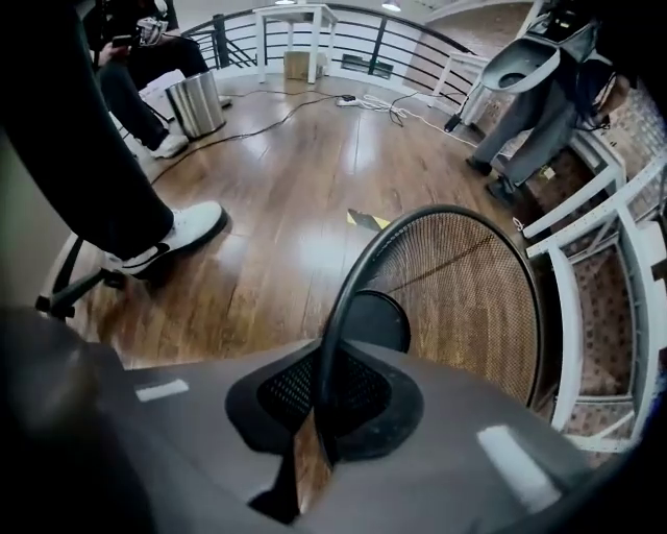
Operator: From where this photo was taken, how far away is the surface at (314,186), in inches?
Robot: Approximately 16.6in.
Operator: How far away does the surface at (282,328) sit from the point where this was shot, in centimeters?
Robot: Close to 27.8cm.
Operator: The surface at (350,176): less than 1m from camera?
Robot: yes
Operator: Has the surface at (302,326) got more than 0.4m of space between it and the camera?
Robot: no
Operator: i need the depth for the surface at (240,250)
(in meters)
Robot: It's about 0.323m away.
